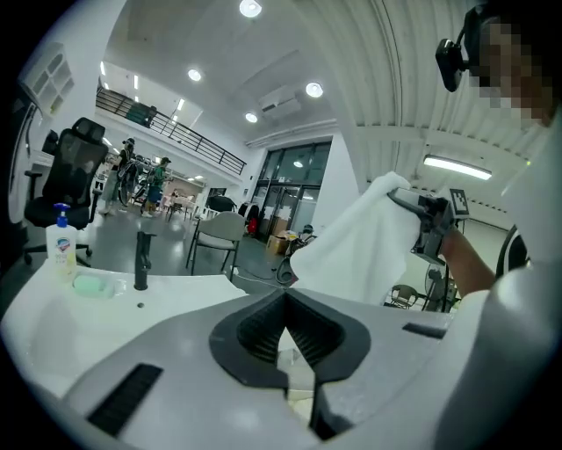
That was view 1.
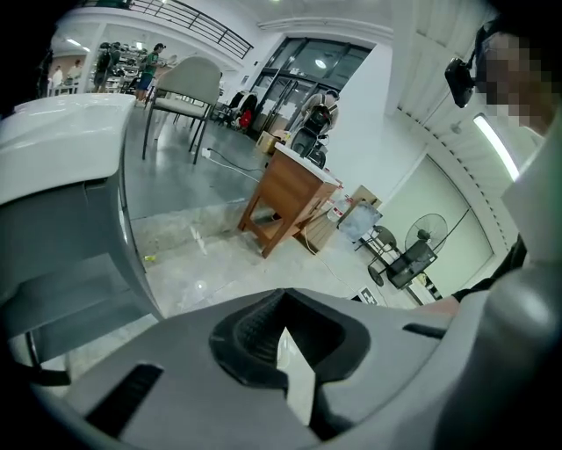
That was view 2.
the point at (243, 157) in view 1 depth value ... 6.88 m
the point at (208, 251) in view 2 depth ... 0.85 m
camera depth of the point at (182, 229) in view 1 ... 2.94 m
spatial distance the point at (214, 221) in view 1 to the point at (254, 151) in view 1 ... 7.01 m
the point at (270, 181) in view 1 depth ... 5.90 m
